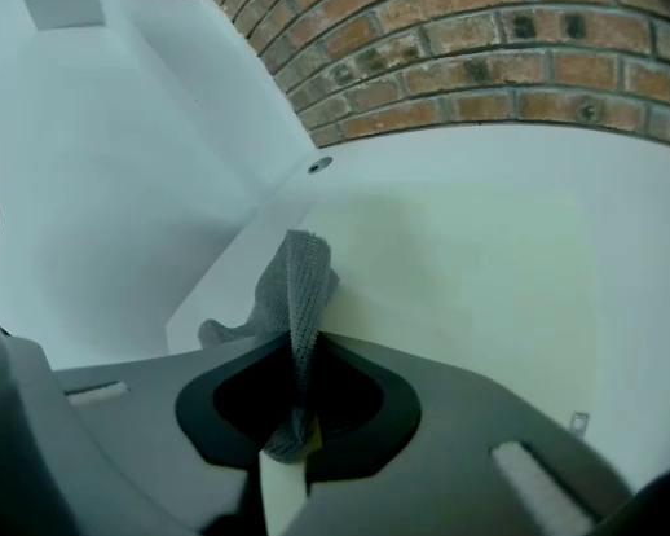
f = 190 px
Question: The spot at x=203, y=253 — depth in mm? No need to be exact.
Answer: Roughly 386 mm.

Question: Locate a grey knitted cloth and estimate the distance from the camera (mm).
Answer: x=295, y=289, 97 mm

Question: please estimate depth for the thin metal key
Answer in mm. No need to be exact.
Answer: Not in frame.

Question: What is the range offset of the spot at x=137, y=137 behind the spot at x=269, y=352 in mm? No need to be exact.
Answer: Roughly 131 mm.

